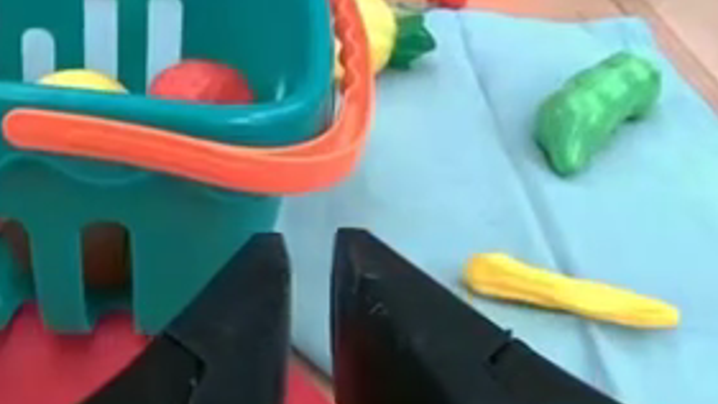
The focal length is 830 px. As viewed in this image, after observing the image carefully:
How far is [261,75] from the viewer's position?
0.999 ft

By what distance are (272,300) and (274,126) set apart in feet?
0.389

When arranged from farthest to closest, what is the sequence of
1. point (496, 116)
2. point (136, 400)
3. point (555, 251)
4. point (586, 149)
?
point (496, 116), point (586, 149), point (555, 251), point (136, 400)

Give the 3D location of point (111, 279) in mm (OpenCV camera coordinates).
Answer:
(-73, 23, 238)

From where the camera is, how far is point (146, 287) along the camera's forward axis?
0.762 feet

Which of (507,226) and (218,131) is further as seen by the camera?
(507,226)

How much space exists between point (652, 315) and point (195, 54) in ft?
0.626

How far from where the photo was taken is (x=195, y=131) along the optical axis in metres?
0.187

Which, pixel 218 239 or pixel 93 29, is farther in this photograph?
pixel 93 29

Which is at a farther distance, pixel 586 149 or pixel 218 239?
pixel 586 149

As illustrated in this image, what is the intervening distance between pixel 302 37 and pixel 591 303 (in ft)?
0.422

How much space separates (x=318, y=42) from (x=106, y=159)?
79mm

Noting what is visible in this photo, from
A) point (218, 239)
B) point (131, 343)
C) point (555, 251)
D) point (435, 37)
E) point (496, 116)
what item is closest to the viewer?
point (218, 239)

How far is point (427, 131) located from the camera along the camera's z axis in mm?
378

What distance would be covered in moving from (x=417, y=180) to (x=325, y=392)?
0.118 metres

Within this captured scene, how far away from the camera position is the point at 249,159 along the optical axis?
0.622ft

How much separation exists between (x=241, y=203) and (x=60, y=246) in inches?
1.96

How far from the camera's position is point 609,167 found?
376mm

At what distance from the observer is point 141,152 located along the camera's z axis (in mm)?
182

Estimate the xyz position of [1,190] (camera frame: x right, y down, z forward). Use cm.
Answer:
(-8.8, -0.2, 19.3)

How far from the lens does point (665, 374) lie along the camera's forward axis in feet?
0.917

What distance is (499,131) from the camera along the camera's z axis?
0.387 meters

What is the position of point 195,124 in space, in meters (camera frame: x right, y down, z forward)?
(-0.038, -0.018, 0.187)
